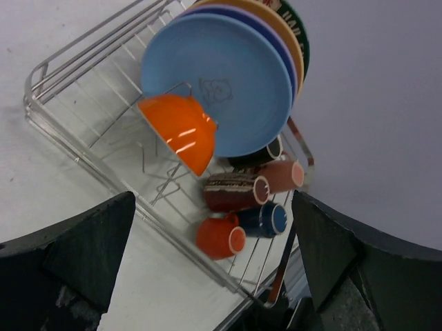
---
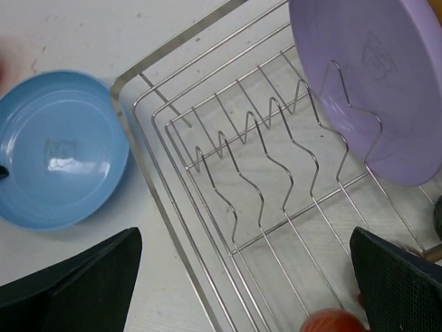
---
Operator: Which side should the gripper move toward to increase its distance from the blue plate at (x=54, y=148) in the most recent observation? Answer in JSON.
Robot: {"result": "right"}
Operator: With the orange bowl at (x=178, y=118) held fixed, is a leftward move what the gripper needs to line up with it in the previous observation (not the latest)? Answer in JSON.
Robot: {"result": true}
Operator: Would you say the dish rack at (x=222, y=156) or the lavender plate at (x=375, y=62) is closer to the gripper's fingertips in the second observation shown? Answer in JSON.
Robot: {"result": "lavender plate"}
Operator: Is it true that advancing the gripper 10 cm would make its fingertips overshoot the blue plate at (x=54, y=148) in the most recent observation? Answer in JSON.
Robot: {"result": false}
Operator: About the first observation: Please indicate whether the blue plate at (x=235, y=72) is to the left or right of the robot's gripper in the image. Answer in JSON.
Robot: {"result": "right"}
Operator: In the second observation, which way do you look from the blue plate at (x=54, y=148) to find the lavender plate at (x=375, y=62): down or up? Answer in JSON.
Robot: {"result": "up"}
